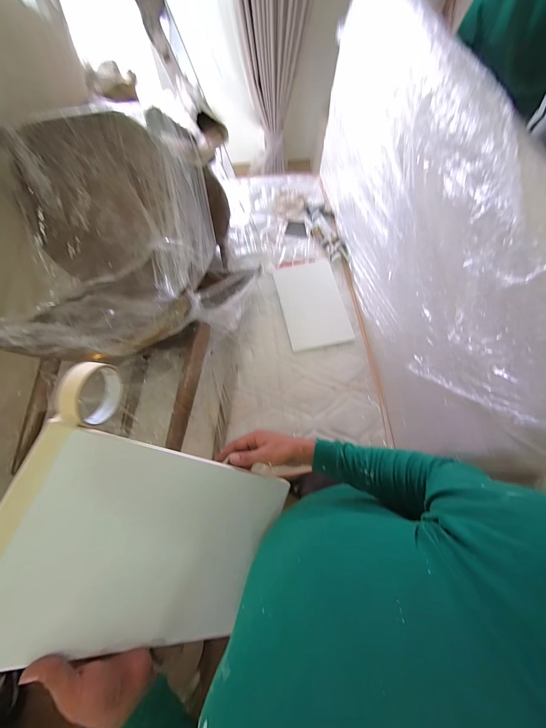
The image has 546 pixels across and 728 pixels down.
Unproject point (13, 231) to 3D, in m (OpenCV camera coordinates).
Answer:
(-0.629, -0.320, 0.627)

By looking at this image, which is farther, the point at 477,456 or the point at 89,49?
the point at 89,49

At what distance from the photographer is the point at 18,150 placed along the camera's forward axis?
0.602 m

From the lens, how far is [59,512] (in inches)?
12.72

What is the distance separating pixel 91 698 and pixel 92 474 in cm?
24.6

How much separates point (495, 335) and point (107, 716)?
795mm

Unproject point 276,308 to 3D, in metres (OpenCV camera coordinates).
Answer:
(0.014, -0.240, 1.114)

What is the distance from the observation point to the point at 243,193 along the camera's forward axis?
1.379 meters

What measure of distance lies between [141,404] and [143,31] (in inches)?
58.58

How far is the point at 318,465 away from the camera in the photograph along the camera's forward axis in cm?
45.2

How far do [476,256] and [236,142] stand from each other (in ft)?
7.602

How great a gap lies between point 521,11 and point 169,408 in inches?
51.05

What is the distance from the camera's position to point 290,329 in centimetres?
108.6

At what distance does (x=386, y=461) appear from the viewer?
0.415 meters

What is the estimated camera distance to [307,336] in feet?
3.538

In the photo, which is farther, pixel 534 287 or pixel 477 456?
pixel 477 456

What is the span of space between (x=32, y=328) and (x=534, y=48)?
1390mm

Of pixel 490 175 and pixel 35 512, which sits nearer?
pixel 35 512

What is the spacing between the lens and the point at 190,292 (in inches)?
20.91

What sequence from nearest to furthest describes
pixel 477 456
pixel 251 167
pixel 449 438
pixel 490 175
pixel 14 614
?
pixel 14 614
pixel 490 175
pixel 477 456
pixel 449 438
pixel 251 167

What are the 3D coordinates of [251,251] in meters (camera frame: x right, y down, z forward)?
(-0.102, -0.537, 1.233)

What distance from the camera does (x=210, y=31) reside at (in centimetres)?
161.1

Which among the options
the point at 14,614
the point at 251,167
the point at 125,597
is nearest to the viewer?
the point at 14,614
